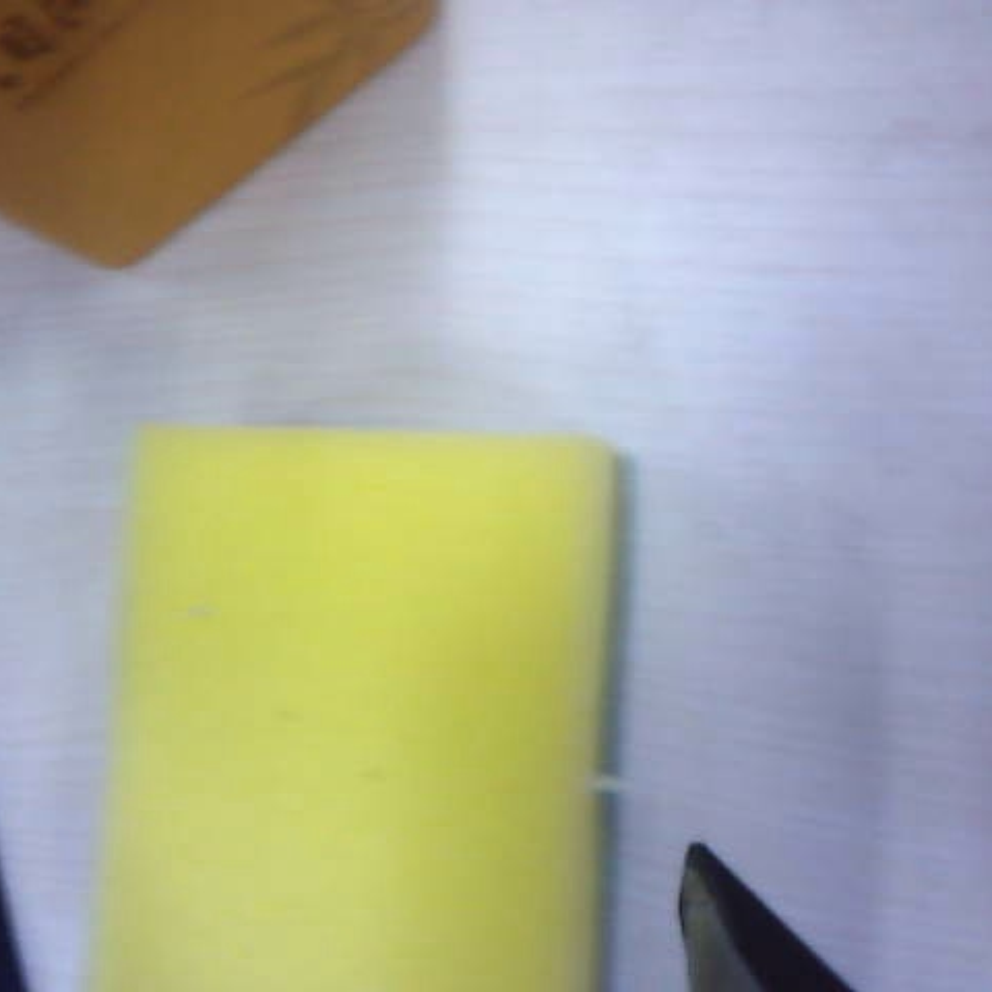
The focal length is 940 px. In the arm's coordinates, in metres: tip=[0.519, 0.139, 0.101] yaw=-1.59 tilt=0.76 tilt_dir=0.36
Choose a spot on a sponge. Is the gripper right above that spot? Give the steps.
Sponge: at (356, 714)
Where the gripper would land: (392, 817)
Error right in the image ~ -0.004 m
Error up in the image ~ 0.012 m
Image right, in the arm's axes = (cos(yaw), sin(yaw)) = (cos(-1.59), sin(-1.59)) = (-0.019, -1.000)
Image up, in the arm's axes = (-sin(yaw), cos(yaw)) = (1.000, -0.019)
Move = error right * image right + error up * image up = -0.004 * (-0.019, -1.000) + 0.012 * (1.000, -0.019) = (0.012, 0.004) m
Target = tip + move = (0.519, 0.139) + (0.012, 0.004) = (0.531, 0.143) m
Length of the move = sqrt(0.012**2 + 0.004**2) = 0.013 m
Lined up (within 0.02 m)? 0.013 < 0.02, so yes
